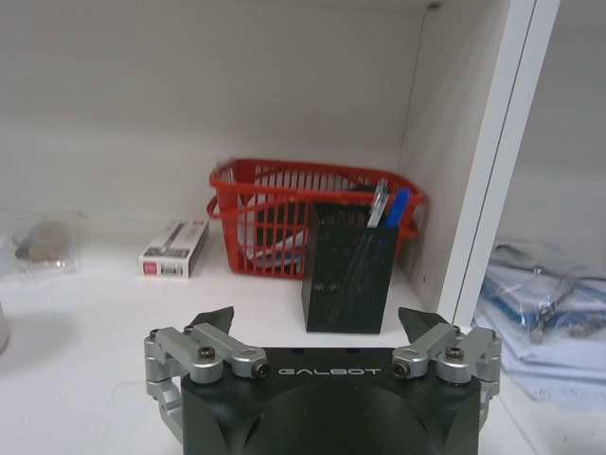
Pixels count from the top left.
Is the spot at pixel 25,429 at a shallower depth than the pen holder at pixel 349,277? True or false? True
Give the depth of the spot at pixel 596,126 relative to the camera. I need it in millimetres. It's about 540 millimetres away.
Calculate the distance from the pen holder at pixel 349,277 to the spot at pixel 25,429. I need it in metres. They're about 0.25 metres apart.
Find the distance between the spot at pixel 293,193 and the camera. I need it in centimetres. The camera is 39 centimetres from the spot at pixel 293,193.
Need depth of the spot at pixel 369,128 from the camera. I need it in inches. 22 inches from the camera.
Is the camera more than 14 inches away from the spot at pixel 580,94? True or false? True
